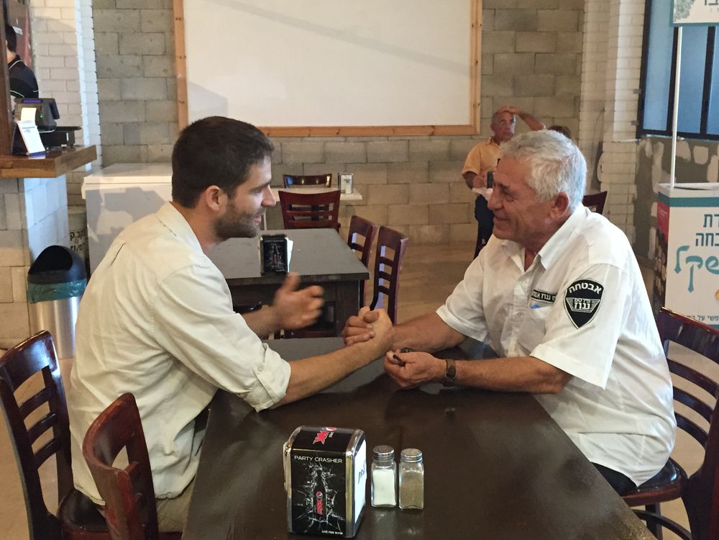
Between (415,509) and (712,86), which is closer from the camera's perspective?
(415,509)

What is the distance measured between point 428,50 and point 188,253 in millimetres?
6507

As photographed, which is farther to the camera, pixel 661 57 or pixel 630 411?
pixel 661 57

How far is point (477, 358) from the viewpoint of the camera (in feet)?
7.19

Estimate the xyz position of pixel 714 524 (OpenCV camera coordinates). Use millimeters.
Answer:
(716, 513, 1568)

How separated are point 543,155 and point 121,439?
1.25 metres

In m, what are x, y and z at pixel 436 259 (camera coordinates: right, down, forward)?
(0.74, -0.10, 7.48)

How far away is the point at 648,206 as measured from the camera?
279 inches

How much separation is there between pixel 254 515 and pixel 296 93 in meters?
6.76

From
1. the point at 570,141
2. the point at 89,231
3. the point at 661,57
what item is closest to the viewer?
the point at 570,141

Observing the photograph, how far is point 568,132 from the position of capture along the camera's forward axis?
6.15 meters

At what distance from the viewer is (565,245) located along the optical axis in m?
2.06

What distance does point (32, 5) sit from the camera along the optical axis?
6.03m

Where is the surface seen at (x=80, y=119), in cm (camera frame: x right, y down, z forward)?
(-234, -126, 651)

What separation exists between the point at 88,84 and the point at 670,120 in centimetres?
525

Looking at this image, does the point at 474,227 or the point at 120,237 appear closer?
the point at 120,237

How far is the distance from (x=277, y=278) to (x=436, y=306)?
276 centimetres

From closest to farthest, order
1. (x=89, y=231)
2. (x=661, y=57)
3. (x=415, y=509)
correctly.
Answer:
(x=415, y=509)
(x=89, y=231)
(x=661, y=57)

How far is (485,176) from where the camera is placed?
6.42 m

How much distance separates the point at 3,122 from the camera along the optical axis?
4.24 meters

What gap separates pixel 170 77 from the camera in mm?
7527

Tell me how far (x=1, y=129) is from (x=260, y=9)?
3816 millimetres

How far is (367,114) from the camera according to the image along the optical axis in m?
7.85
